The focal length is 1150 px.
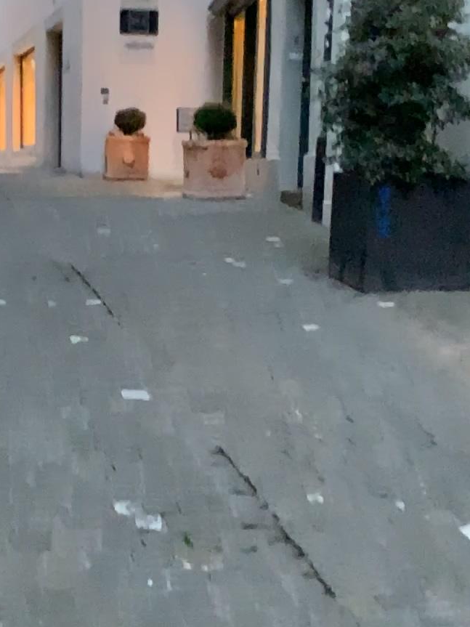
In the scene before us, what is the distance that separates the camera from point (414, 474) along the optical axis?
3537 millimetres

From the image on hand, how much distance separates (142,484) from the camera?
11.0 feet

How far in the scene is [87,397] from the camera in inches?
162

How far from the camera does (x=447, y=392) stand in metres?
4.35

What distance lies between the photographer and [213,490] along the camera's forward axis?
3.35 m

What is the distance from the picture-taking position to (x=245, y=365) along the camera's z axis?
15.4 feet
